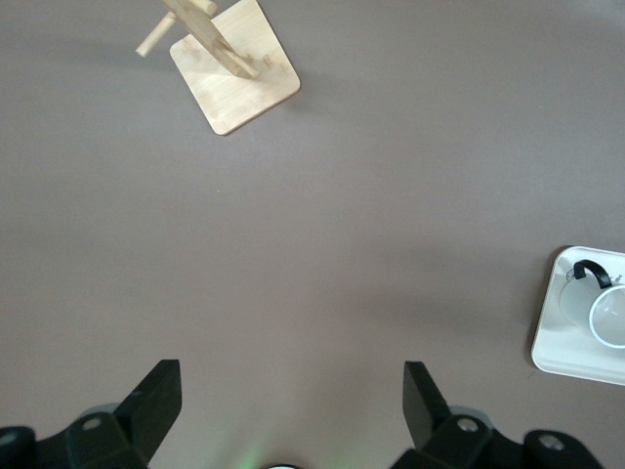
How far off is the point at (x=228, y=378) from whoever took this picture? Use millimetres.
Approx. 686 millimetres
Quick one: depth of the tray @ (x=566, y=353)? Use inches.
Approx. 25.2 inches
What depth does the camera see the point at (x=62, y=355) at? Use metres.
Approx. 0.699 metres
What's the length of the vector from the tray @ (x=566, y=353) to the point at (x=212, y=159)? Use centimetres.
Approx. 68.5 centimetres
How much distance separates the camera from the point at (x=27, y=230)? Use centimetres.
Approx. 67.0 centimetres
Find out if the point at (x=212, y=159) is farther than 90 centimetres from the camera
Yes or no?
No
